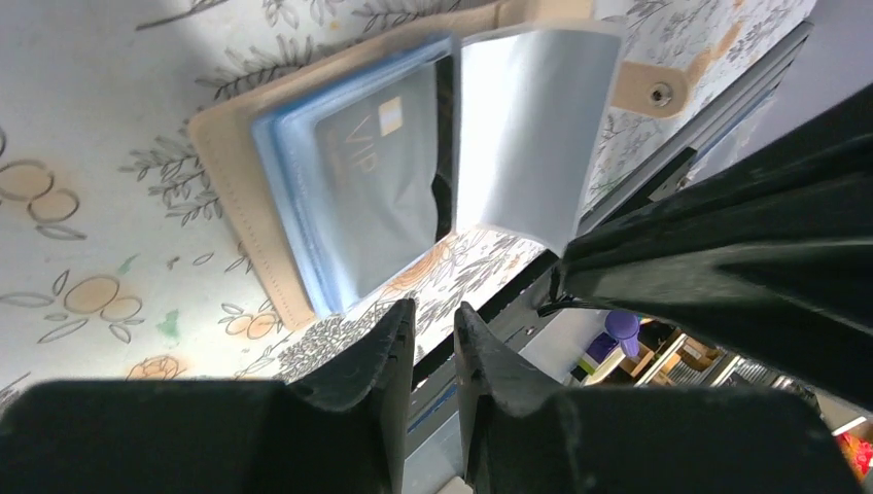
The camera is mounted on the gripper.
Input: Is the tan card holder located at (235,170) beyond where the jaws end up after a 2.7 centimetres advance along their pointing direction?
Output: no
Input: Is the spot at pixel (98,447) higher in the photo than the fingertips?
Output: no
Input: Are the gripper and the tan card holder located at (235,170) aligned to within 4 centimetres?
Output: no
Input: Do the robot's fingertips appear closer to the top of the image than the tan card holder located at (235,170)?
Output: no
